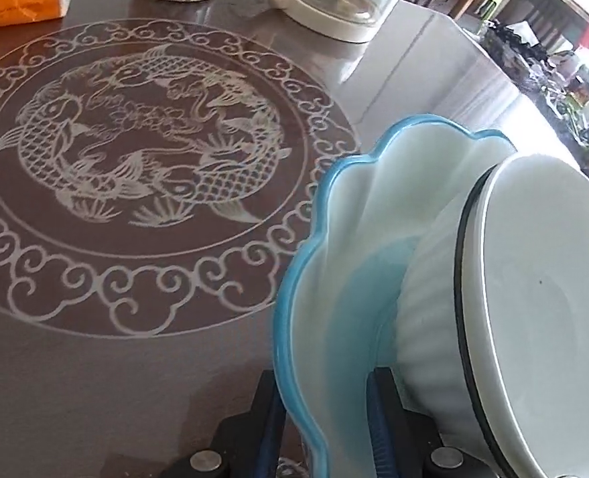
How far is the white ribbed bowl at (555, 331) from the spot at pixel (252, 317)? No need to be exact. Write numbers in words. sixteen centimetres
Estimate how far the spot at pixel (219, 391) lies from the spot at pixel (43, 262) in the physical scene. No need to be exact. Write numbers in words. thirteen centimetres
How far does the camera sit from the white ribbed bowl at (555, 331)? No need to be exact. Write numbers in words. thirteen centimetres
